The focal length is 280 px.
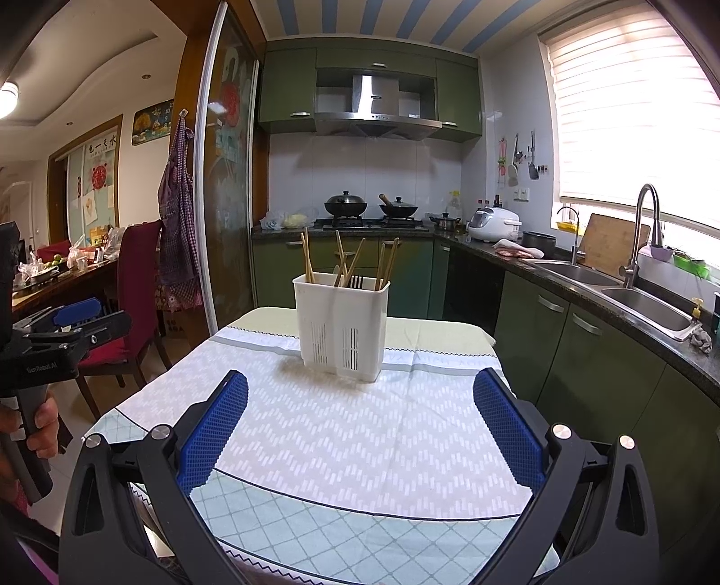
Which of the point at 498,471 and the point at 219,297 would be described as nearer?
the point at 498,471

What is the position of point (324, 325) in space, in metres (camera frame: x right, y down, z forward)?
(-0.052, 0.043, 0.425)

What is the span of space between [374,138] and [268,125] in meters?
0.907

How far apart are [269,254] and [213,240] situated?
623 millimetres

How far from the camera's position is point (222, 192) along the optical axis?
1300 mm

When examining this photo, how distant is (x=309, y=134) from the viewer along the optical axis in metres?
2.058

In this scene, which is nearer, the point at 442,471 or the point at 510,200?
the point at 442,471

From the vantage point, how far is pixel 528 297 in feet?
2.971

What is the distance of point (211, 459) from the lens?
72mm

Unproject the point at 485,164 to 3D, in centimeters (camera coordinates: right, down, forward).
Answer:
(100.6, -105.5, 184.6)

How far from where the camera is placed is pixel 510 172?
1.662 meters

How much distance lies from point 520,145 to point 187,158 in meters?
2.066

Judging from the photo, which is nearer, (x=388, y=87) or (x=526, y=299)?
(x=526, y=299)

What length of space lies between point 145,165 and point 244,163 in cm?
149.3

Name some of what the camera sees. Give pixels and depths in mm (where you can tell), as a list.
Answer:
- sink (639, 305)
- white zigzag cloth (360, 432): 333 mm
- fork (355, 282)

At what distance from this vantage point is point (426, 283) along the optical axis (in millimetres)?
2006

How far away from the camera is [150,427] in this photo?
28.7cm

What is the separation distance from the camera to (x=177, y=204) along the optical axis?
3.651 feet
